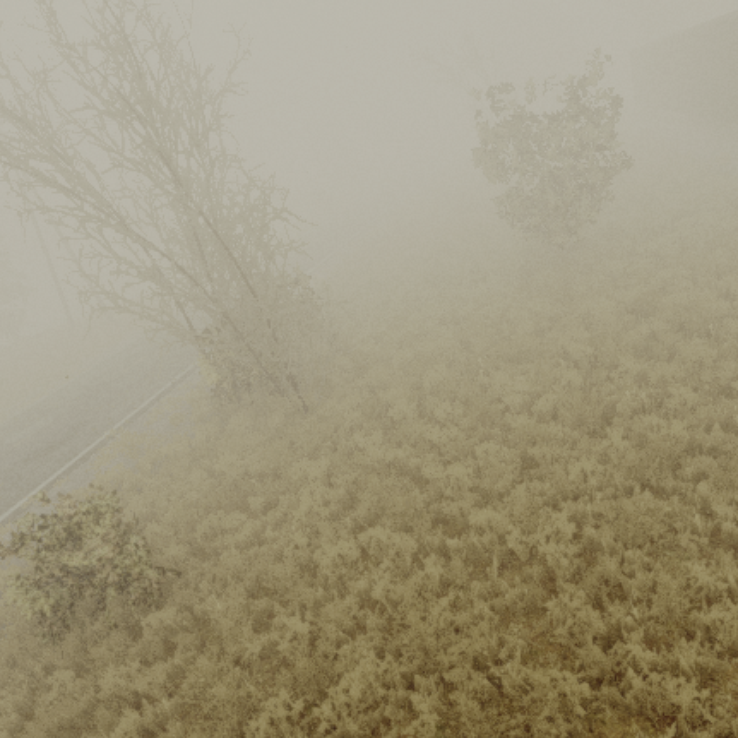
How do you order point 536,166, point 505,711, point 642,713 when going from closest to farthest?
point 642,713 → point 505,711 → point 536,166

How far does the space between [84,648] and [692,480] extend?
30.6ft

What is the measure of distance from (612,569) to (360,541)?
3693mm

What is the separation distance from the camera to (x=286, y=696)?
5841mm

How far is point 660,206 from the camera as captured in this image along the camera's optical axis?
64.4 ft

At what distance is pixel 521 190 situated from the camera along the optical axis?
17681 mm

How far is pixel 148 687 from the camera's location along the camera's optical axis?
6.86 m

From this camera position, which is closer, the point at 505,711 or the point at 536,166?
the point at 505,711

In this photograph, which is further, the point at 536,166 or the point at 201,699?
the point at 536,166

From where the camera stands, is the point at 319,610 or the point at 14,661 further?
the point at 14,661

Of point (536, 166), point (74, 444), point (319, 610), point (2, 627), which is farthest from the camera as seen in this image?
point (536, 166)

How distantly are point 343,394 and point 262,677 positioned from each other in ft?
24.4

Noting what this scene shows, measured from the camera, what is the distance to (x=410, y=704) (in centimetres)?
590

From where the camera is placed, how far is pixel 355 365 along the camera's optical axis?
14.8m

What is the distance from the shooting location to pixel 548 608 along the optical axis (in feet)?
20.0

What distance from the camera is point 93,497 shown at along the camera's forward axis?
28.0 ft

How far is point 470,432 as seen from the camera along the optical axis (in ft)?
31.6

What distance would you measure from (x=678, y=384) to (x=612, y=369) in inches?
69.5

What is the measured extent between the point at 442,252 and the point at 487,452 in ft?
49.8

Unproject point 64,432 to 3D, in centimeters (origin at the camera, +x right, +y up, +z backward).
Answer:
(-930, -197, -1698)

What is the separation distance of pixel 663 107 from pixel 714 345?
31.4m

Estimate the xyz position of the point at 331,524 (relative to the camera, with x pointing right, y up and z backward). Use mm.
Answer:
(-563, -2377, -8269)
